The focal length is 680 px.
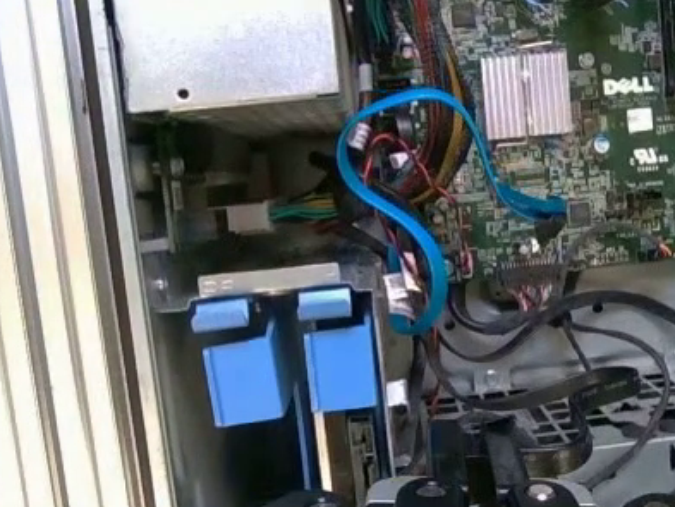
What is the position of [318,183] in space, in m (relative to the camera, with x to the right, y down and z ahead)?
(-0.009, -0.035, 0.336)

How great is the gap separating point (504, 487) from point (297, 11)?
5.54 inches

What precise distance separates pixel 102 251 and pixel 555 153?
0.794 ft

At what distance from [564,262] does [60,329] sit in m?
0.27

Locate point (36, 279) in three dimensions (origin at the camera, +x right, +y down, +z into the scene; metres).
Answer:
(-0.156, 0.013, 0.374)

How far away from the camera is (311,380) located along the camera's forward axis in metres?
0.21

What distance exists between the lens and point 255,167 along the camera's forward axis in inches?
13.11

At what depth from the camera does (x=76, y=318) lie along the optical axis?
1.232 ft

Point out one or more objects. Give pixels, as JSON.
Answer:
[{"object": "blue disk wire", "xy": [358, 181]}, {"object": "black flat wire", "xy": [586, 384]}]

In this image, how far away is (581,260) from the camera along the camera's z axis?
1.129 feet

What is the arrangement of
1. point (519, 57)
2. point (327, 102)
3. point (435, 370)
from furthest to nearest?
point (435, 370) → point (519, 57) → point (327, 102)

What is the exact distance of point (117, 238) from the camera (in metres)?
0.20

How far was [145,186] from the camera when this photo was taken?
225 mm

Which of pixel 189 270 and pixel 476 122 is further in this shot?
pixel 476 122

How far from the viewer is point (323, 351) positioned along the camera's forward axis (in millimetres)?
215

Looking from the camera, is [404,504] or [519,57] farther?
[519,57]

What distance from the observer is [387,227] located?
11.63 inches

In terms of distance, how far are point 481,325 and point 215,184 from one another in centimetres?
15.9
